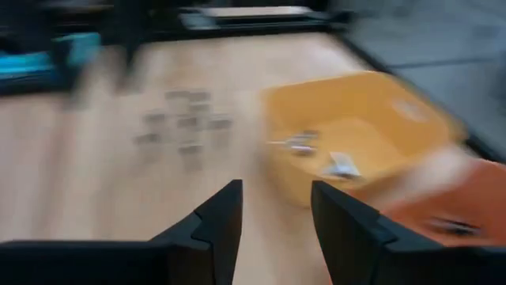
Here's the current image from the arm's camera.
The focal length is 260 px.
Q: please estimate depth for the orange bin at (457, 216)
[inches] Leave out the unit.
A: 11
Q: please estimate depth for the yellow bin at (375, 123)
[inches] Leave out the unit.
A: 15
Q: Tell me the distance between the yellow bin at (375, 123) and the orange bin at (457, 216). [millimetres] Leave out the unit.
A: 152
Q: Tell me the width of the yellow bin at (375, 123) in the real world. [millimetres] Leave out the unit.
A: 212
